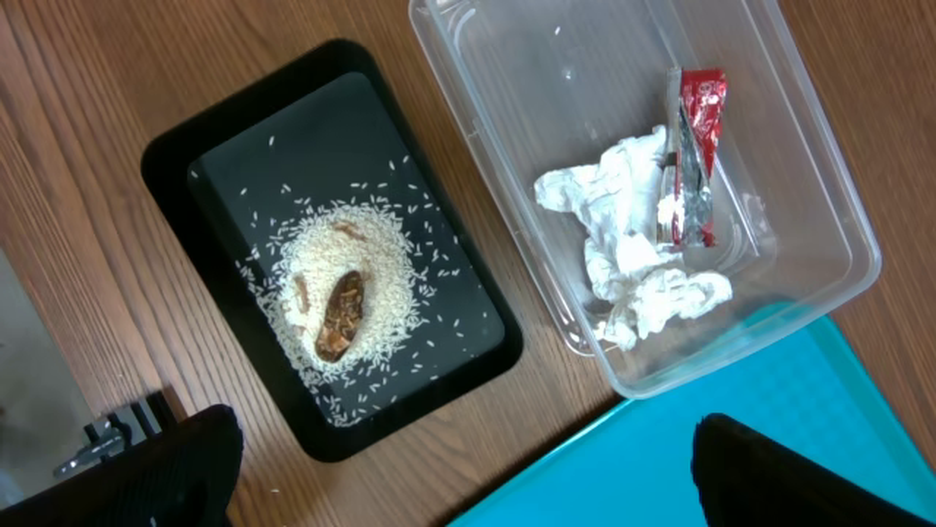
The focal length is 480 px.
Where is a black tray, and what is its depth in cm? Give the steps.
Pixel: (319, 107)
Endpoints: (242, 91), (422, 415)
Apparent span = √((422 − 242)² + (415 − 91)²) = 371 px
Physical span ≈ 28.2 cm
Depth = focal length × physical span / apparent span = 480 × 28.2 / 371 = 36.5 cm
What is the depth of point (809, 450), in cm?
40.4
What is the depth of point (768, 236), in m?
0.379
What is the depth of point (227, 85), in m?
0.365
